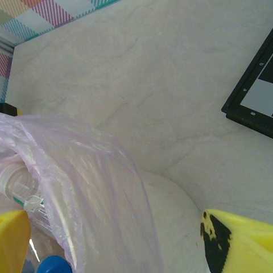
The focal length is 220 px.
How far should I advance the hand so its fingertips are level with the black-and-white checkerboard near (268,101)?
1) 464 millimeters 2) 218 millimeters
2
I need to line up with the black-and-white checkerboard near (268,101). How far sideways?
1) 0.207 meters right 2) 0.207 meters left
1
